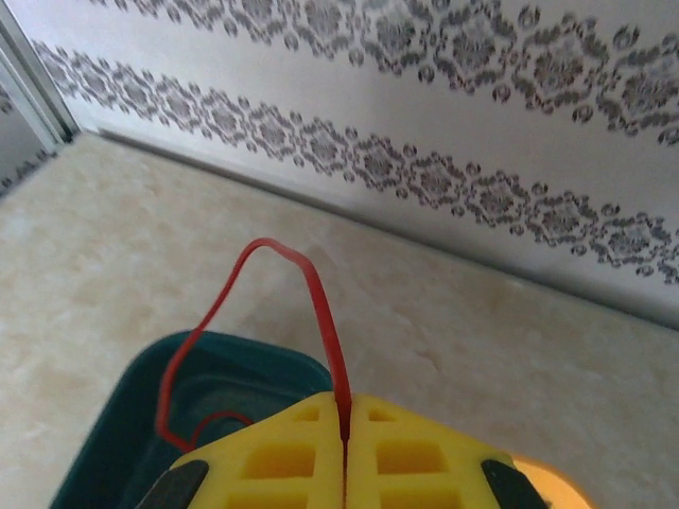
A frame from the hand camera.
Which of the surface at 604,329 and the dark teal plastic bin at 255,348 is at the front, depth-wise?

the dark teal plastic bin at 255,348

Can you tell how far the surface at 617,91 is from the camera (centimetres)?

28.3 centimetres

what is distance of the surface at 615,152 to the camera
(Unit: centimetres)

31.4 centimetres

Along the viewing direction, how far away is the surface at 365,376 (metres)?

0.368 metres

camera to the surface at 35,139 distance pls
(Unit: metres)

0.562 metres

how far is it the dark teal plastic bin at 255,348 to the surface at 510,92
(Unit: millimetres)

272 millimetres

